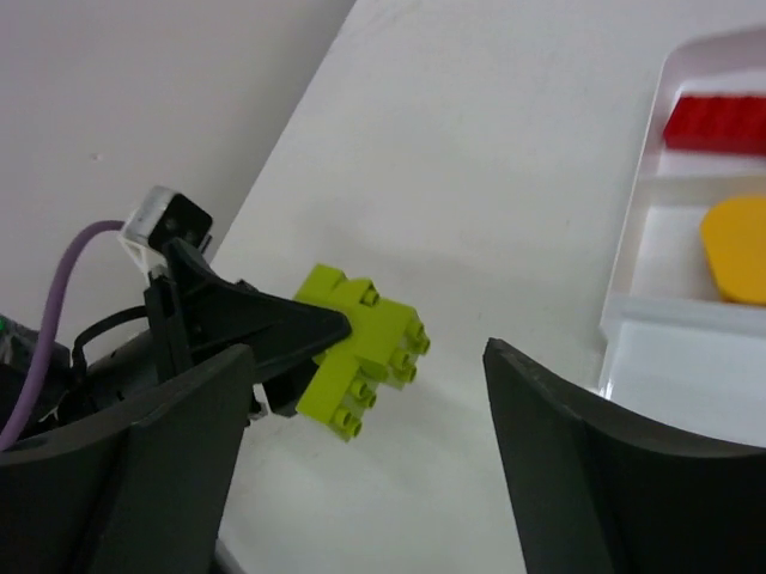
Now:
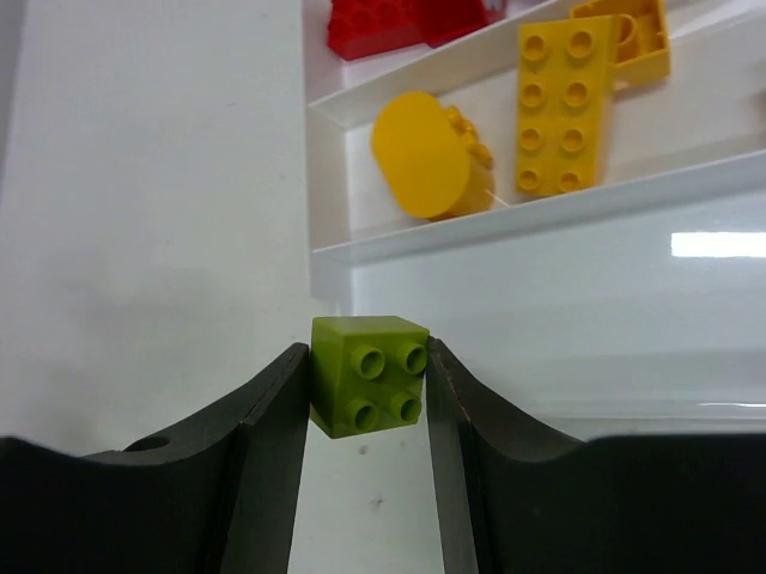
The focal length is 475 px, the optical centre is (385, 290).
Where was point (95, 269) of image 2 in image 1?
[344, 239]
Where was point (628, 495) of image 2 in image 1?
on the gripper
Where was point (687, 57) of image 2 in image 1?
out of view
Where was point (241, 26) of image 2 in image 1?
[559, 90]
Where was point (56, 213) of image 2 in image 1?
[320, 183]
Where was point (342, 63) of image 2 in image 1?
[663, 150]
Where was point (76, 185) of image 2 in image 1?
[347, 167]
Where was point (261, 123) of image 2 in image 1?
[557, 173]
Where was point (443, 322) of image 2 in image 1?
[708, 393]
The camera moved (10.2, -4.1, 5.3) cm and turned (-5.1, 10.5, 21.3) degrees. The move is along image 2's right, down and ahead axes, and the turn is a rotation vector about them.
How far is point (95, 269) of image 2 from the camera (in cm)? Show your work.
Same point in image 1: (344, 239)
Lens distortion: small
Corrected for the turn = (344, 239) rotated by (5.1, -10.5, -21.3) degrees = (230, 230)
Parallax in x = 230 - 95 = 135 px
Pixels from centre = 230 - 385 = -155 px
Depth = (focal length * move right - pixels from centre * move ahead) / parallax = (475 * 10.2 - (-155) * 5.3) / 135 = (4845 - (-821.5)) / 135 = 5666.5 / 135 = 42.0 cm
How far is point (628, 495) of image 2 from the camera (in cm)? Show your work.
Same point in image 1: it moves with the camera, so can't triangulate
Depth ~ 3.1 cm
